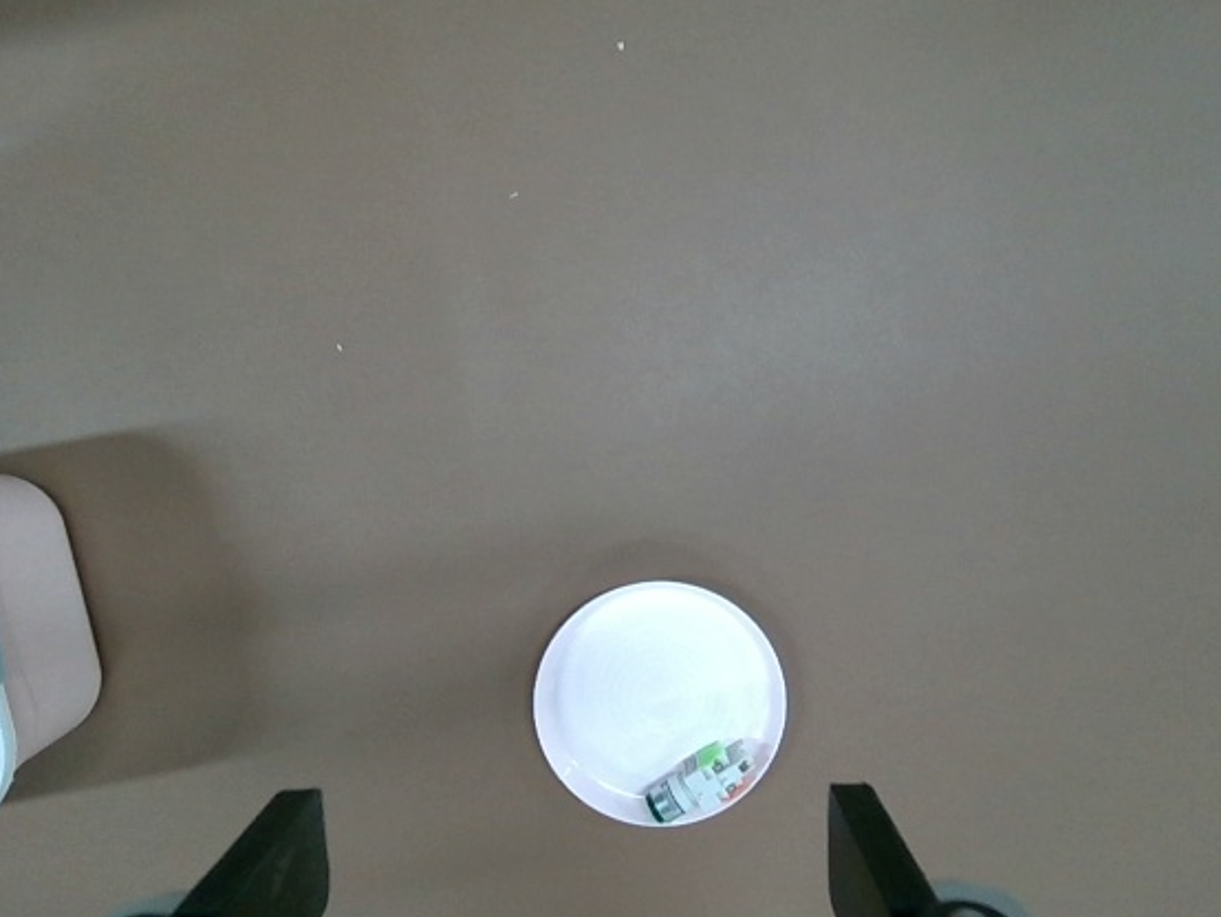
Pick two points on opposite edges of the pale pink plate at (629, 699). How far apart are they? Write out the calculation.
True size ≈ 18.4 cm
Edge pixels: (540, 745), (773, 652)
Size in the image = √((773 - 540)² + (745 - 652)²) = 251 px
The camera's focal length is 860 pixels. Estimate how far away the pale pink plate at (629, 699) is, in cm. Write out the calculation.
Depth = focal length × true size / size in the image = 860 × 18.4 / 251 = 63.0 cm
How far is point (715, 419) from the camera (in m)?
0.62
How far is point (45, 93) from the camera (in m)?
0.60
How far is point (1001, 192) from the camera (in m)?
0.61
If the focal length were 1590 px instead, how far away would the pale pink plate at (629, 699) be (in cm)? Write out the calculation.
Depth = focal length × true size / size in the image = 1590 × 18.4 / 251 = 116.6 cm
